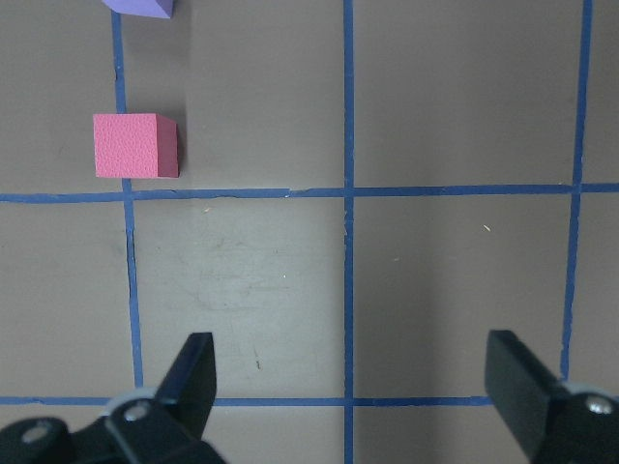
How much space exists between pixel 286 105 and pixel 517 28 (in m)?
0.249

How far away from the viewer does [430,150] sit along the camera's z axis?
0.478 m

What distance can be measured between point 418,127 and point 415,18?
10.9cm

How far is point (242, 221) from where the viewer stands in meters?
0.493

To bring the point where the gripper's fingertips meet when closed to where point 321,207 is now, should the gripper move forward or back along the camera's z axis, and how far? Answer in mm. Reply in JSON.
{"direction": "forward", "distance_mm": 329}

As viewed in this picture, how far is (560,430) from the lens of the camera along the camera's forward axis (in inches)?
3.60

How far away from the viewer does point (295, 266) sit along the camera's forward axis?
0.497 meters

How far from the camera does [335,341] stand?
1.662 feet

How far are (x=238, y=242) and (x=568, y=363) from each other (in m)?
0.391

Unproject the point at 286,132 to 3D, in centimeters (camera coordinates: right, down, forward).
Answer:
(-3.3, -10.4, 48.0)

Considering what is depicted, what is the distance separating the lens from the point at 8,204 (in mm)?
497

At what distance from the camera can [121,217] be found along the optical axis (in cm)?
49.6

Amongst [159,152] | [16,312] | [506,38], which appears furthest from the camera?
[16,312]

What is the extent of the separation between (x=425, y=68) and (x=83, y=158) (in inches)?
14.80

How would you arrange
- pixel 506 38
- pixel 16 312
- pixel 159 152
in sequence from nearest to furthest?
1. pixel 159 152
2. pixel 506 38
3. pixel 16 312

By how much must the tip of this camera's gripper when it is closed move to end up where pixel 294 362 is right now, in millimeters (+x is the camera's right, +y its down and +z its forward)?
(-38, 110, 352)

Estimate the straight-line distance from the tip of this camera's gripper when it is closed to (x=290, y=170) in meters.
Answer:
0.344

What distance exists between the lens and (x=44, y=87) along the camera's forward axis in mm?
481

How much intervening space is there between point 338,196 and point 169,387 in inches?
15.25

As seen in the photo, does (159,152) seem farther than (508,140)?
No

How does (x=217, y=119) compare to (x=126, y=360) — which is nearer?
(x=217, y=119)

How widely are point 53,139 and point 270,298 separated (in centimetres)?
29.1

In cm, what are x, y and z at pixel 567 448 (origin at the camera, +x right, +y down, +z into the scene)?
(4.5, 3.9, 8.0)

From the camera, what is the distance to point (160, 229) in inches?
19.53

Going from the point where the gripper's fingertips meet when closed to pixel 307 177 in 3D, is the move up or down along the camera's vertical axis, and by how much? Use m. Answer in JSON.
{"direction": "up", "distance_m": 0.096}

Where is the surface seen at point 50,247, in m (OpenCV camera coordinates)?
(-0.297, 0.019, 0.502)
